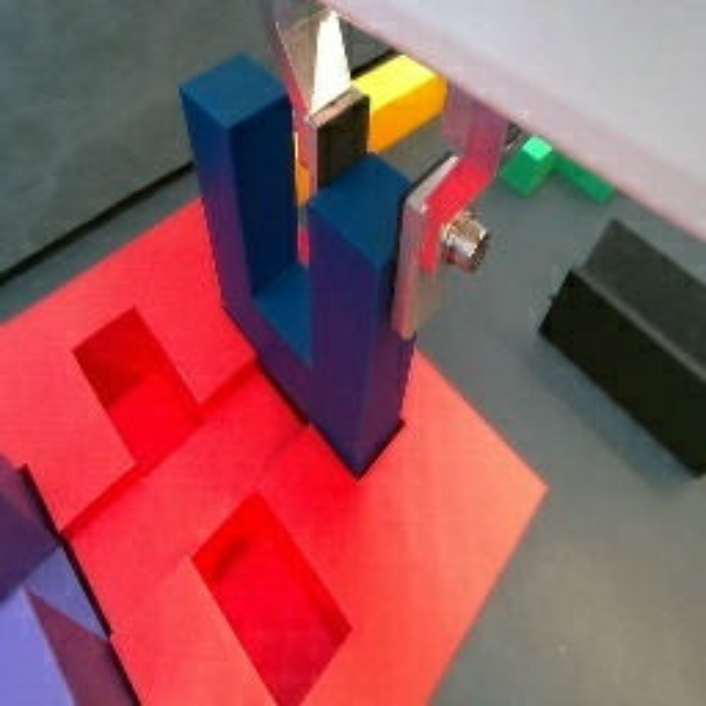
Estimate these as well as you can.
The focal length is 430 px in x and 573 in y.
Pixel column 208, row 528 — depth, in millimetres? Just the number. 189
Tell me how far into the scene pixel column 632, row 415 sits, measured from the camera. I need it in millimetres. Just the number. 286
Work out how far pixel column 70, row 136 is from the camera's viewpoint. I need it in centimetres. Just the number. 31
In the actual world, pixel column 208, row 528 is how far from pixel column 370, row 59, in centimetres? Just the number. 41
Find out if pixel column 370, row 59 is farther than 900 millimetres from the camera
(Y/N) N
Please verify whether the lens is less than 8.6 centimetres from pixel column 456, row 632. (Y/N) N
